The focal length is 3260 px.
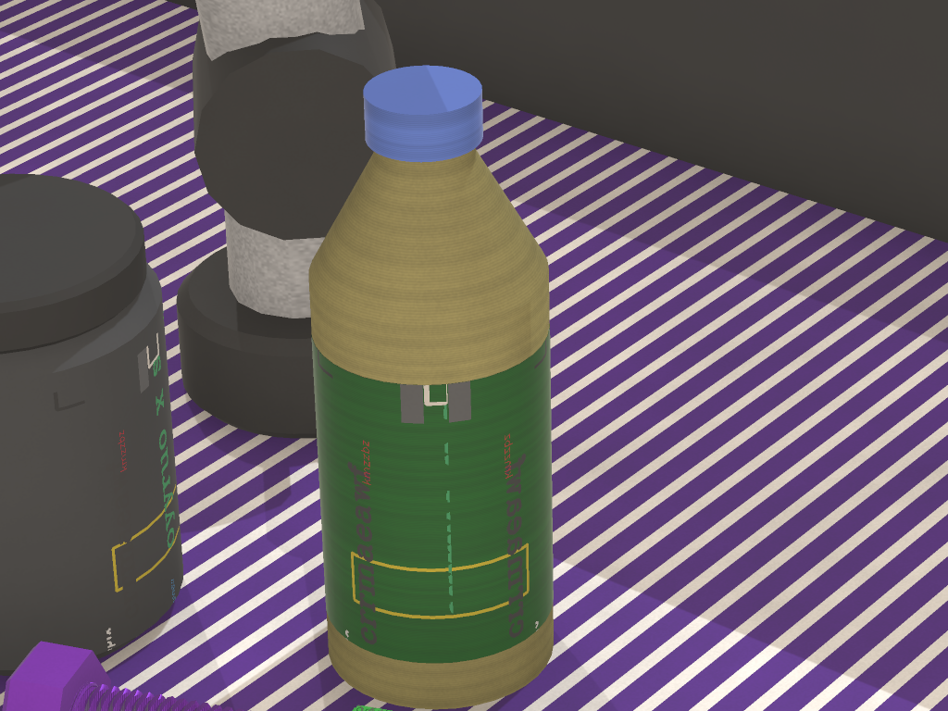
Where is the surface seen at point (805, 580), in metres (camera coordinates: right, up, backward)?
(0.094, -0.064, -0.928)

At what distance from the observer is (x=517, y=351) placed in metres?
0.834

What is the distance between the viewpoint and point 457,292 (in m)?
0.821

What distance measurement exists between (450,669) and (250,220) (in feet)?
0.555

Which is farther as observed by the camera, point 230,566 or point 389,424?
point 230,566

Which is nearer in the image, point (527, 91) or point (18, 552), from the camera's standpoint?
point (18, 552)

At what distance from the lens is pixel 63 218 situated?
0.880 m

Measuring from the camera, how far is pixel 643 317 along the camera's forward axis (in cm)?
106.7

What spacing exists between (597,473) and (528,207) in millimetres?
180

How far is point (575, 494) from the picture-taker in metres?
0.971

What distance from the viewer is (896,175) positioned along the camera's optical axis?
3.663ft

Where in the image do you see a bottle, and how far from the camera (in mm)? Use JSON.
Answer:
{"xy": [433, 411], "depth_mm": 832}

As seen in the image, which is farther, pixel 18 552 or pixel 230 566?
pixel 230 566

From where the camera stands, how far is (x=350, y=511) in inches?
33.73

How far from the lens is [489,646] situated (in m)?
0.870

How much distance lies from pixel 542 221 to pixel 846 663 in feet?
0.925

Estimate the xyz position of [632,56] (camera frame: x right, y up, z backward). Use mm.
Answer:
(57, 107, -1170)

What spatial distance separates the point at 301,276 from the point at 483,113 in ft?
0.764
